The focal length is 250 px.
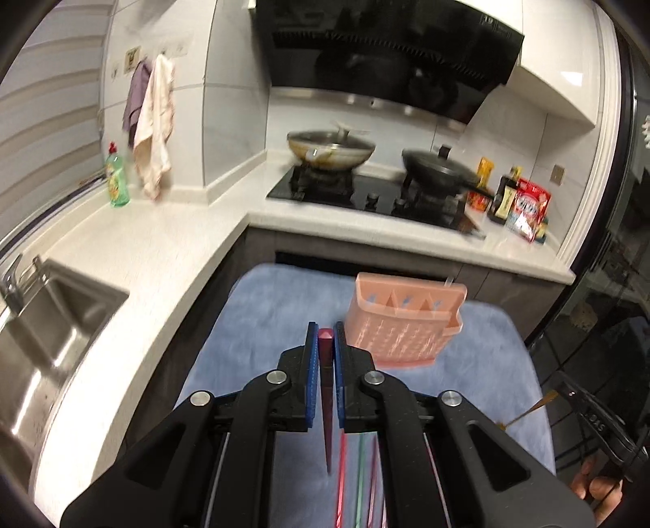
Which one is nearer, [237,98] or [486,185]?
[237,98]

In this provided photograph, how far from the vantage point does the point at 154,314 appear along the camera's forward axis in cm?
33.6

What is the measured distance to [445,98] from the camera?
778 mm

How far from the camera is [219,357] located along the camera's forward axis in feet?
1.194

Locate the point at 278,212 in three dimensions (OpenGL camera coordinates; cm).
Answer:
(-13.2, 14.3, -67.9)

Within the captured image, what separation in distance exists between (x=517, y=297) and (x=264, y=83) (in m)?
1.366

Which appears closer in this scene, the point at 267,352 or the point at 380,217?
the point at 267,352

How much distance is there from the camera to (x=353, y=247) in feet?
2.333

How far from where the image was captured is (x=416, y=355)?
38.5 cm

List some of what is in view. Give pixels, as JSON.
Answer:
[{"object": "thin gold-coloured fork", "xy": [524, 412]}]

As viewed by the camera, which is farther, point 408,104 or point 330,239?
point 408,104

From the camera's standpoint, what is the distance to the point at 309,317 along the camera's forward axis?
468 mm

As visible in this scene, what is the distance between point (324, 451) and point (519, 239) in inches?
42.28

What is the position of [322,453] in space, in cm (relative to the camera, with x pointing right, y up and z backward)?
(-0.5, -25.6, -26.6)

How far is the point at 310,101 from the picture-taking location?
3.148 feet

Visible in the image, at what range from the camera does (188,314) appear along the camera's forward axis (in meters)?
0.418

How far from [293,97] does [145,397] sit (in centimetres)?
118.8

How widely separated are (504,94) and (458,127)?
0.387m
